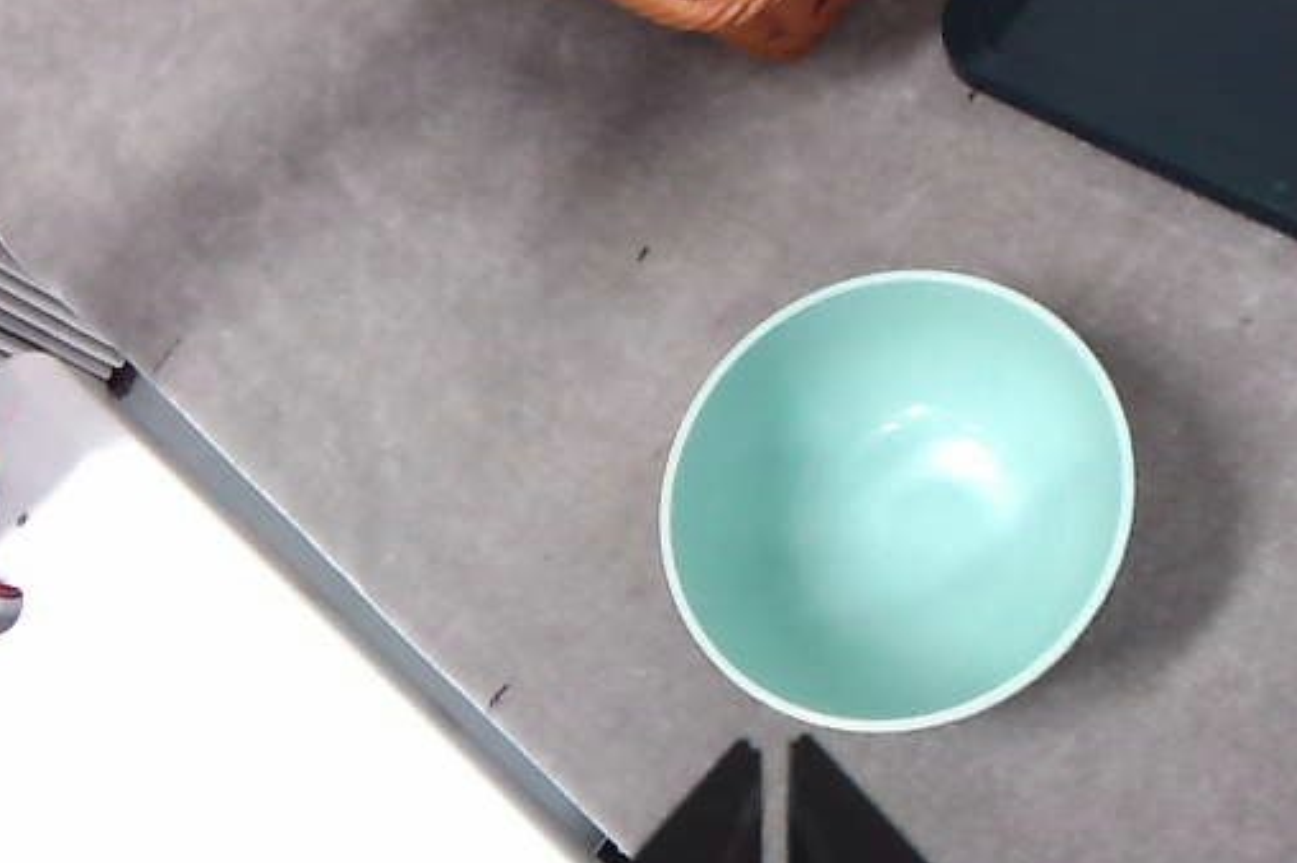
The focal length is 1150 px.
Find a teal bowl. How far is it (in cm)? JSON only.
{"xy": [897, 478], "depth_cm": 34.2}
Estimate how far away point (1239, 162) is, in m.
0.33
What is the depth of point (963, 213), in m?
0.36
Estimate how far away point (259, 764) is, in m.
0.39
